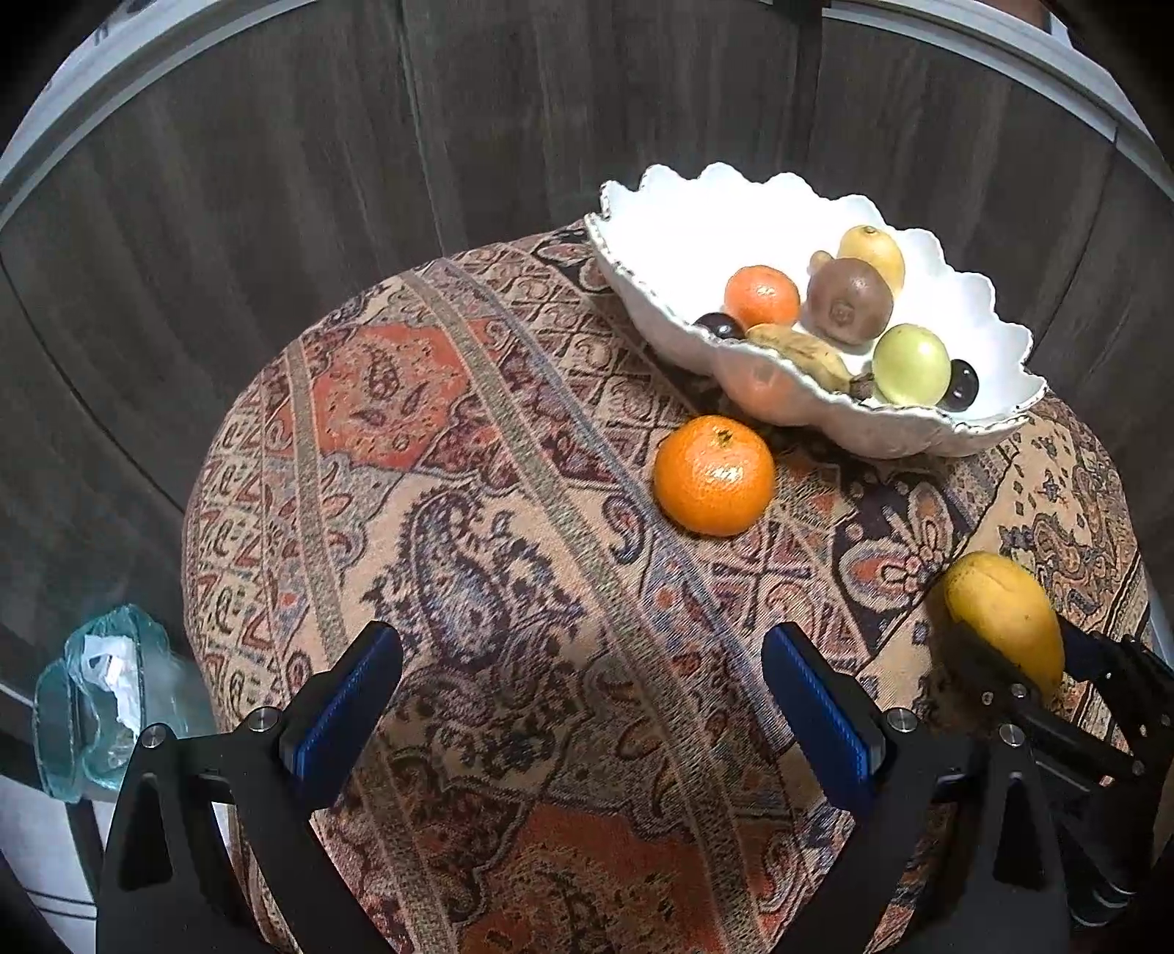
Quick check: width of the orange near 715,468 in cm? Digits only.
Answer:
4.7
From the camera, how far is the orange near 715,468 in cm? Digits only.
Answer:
15.4
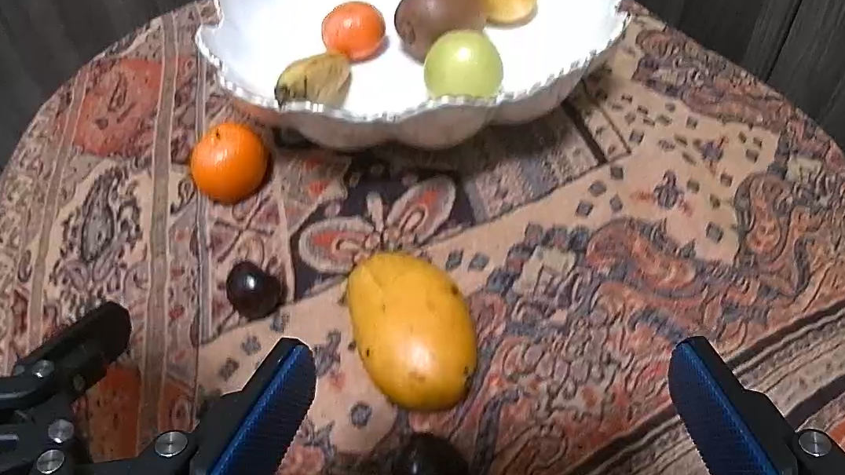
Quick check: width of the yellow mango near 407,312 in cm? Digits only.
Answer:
4.7
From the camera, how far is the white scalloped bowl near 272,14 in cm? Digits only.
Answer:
32.0
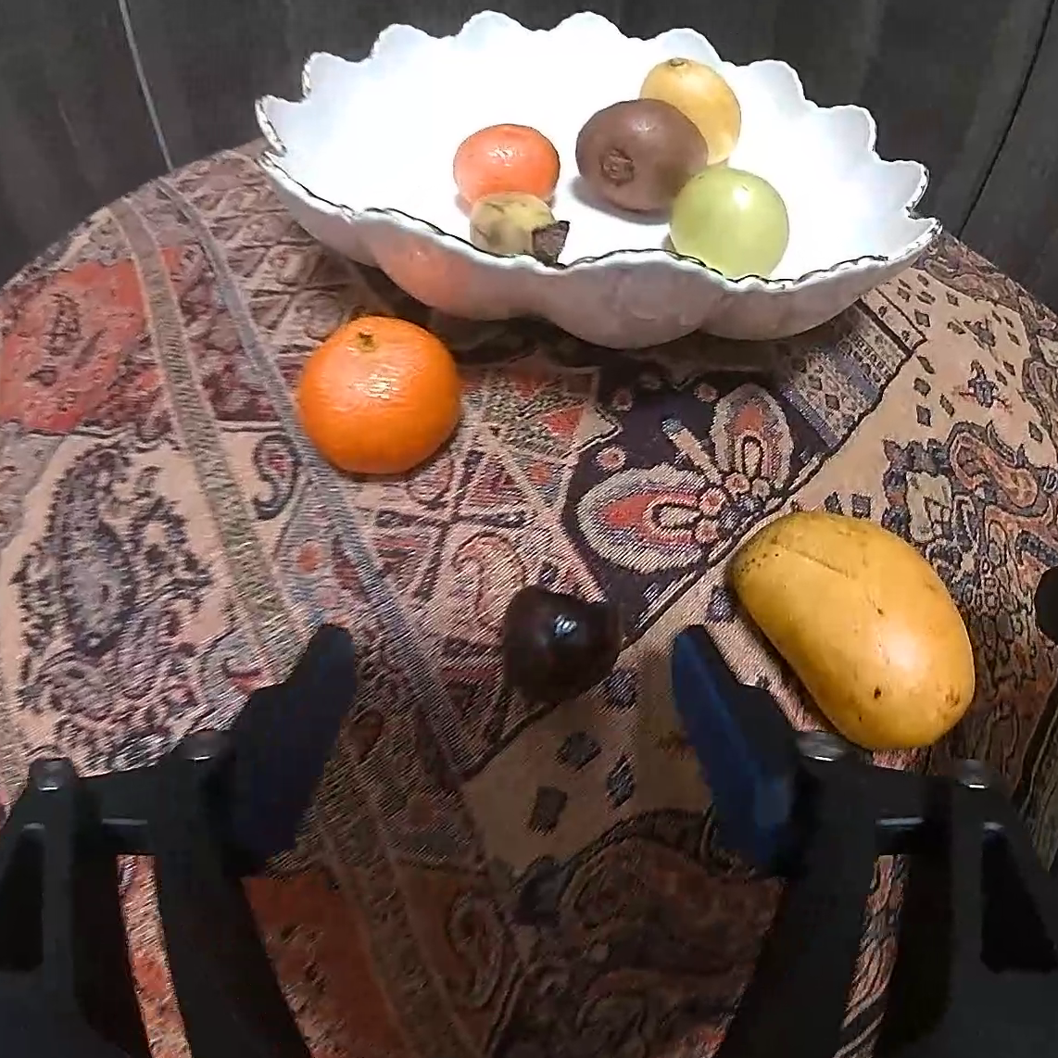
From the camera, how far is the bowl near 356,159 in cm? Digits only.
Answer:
21.8
